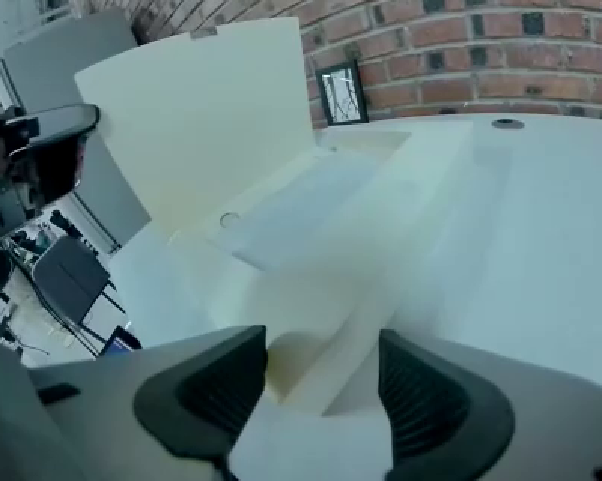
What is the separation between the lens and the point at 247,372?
3.34 inches

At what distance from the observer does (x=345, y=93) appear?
1.529 ft

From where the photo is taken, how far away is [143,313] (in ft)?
0.963

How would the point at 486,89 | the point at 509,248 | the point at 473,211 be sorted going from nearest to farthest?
the point at 509,248
the point at 473,211
the point at 486,89

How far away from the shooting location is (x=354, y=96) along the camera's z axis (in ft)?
1.499

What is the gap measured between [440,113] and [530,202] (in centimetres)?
33.9

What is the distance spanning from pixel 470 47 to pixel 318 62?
343 mm

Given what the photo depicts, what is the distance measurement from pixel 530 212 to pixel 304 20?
22.97 inches

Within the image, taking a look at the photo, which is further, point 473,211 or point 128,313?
point 128,313

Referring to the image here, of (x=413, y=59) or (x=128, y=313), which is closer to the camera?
(x=128, y=313)

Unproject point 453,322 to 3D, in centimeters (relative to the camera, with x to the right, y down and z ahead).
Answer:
(10.7, 6.1, 13.8)

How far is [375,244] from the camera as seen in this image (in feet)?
0.399

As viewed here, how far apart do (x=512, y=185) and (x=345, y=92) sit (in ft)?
1.383

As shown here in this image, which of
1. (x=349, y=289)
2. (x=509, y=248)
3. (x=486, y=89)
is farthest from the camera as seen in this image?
(x=486, y=89)

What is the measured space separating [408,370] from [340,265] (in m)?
0.063

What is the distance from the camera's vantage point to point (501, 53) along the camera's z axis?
23.9 cm

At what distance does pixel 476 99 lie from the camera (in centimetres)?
33.0

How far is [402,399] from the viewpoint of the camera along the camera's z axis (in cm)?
7.0

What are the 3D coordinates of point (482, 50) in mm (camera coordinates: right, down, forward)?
(328, -350, 258)

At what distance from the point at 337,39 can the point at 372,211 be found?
504 mm

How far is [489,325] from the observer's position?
0.405 ft

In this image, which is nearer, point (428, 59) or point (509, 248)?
point (509, 248)

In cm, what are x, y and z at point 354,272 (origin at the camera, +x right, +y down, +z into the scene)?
(2.8, 1.7, 11.6)
